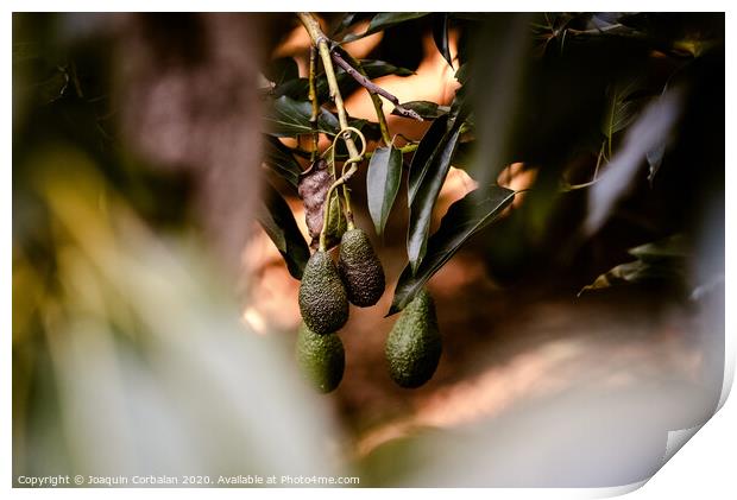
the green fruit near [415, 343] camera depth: 1.3 m.
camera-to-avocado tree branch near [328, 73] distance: 1.3 m.
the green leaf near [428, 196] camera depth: 1.3 m.
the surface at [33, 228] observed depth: 1.3 m.
